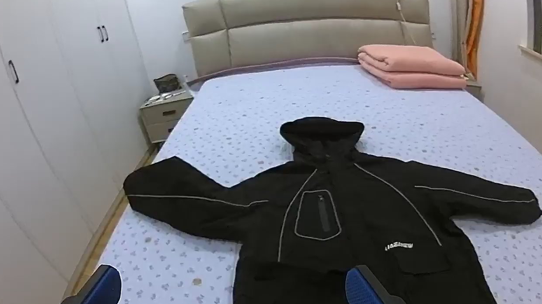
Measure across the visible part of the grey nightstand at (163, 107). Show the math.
True size ~ 41.0 cm
Edge pixels: (146, 133), (175, 91)
Size in the image = sqrt((175 - 146)**2 + (133 - 91)**2) = 51 px
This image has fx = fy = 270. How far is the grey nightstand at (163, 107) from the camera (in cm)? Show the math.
Depth = focal length * true size / size in the image = 270 * 41.0 / 51 = 217.1 cm
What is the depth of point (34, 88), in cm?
99.0
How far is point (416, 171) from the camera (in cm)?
63.5
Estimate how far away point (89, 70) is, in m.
1.406
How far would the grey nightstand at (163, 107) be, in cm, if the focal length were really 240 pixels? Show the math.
Depth = focal length * true size / size in the image = 240 * 41.0 / 51 = 192.9 cm
